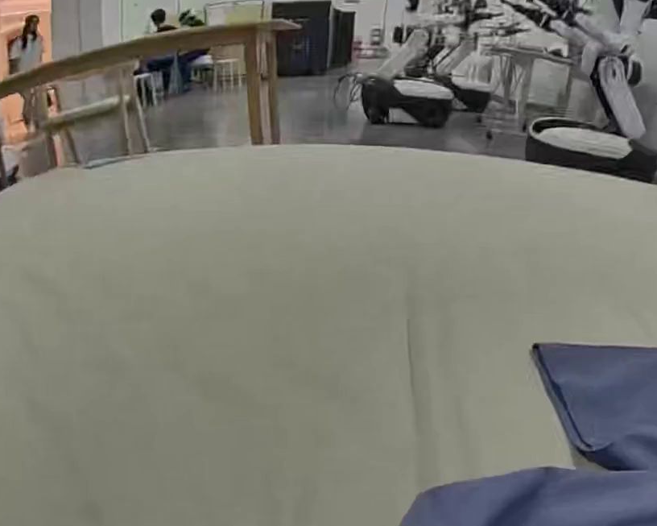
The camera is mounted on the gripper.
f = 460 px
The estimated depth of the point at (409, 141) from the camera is 3194 millimeters.
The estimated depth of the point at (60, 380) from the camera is 298 millimeters.
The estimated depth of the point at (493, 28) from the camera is 3967 millimeters.
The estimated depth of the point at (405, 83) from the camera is 3399 millimeters.
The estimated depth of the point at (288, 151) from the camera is 876 millimeters.
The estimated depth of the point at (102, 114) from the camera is 2572 millimeters.
